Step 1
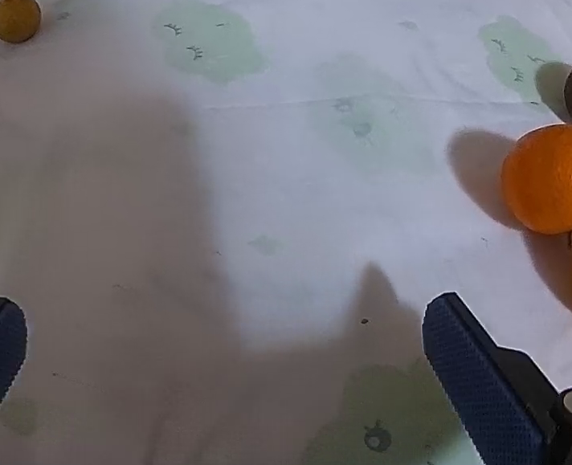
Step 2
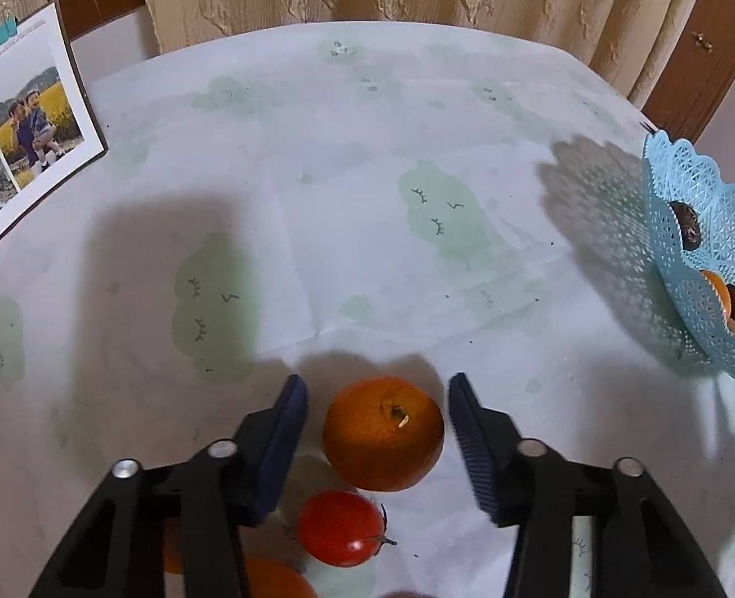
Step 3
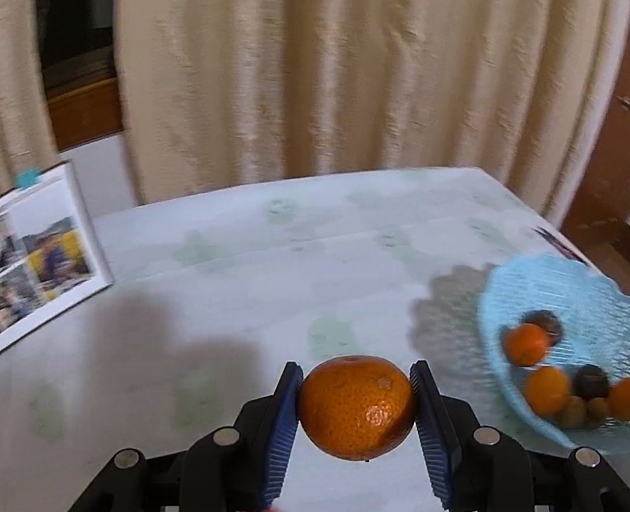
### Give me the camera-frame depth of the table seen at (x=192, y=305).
0.311 metres

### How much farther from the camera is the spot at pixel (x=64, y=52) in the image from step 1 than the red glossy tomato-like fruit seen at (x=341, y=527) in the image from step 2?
0.119 metres

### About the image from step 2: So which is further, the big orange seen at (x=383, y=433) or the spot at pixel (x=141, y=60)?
The spot at pixel (x=141, y=60)

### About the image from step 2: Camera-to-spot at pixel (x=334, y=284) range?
0.150 metres

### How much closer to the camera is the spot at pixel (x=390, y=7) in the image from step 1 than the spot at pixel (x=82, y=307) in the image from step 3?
0.078 metres

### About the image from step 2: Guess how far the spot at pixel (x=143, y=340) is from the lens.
0.131 metres

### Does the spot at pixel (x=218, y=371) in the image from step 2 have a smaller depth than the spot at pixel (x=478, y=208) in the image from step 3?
Yes

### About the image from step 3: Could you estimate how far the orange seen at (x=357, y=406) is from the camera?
0.092 metres

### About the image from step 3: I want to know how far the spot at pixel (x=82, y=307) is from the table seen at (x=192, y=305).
0.134 metres

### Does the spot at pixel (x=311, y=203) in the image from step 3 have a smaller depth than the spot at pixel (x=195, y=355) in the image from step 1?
No

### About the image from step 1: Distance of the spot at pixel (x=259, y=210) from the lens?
0.158 metres

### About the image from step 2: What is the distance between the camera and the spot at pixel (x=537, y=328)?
0.145 metres

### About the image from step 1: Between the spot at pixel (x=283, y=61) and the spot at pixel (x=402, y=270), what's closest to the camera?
The spot at pixel (x=402, y=270)

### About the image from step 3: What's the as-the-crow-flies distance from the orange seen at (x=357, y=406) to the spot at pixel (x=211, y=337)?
0.221 metres

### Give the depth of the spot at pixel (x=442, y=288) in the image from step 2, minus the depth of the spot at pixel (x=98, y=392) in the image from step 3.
-0.082 metres

